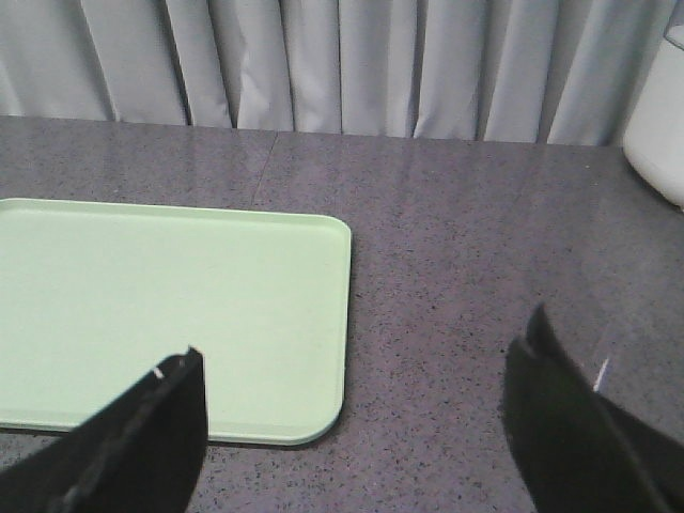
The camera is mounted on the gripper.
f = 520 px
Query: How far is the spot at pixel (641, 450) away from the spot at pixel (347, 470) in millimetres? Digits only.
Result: 275
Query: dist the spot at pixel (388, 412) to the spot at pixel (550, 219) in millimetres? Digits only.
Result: 321
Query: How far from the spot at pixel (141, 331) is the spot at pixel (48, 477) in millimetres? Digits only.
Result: 358
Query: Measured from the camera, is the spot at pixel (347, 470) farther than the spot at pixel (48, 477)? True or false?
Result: True
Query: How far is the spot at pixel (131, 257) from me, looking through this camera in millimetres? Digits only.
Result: 486
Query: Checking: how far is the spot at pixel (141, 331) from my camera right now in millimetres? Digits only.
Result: 408
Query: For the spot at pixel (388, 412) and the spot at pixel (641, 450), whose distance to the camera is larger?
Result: spot at pixel (388, 412)
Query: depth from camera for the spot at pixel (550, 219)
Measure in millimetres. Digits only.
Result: 571
